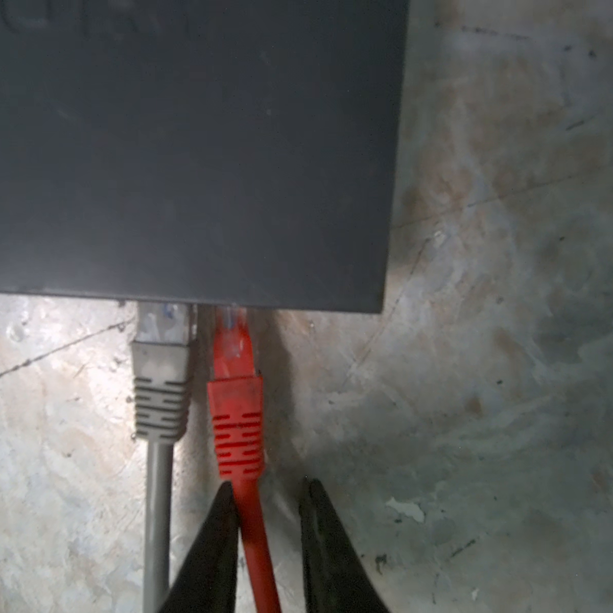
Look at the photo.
Along the horizontal axis, is the end effector right of the gray plug at 162,398? Yes or no? yes
Relative to the red plug at 236,419, how far left/right, up/down and forward/back is the gray plug at 162,398, using the camera's directions? left: 0.016 meters, up: 0.006 meters, back: 0.006 meters
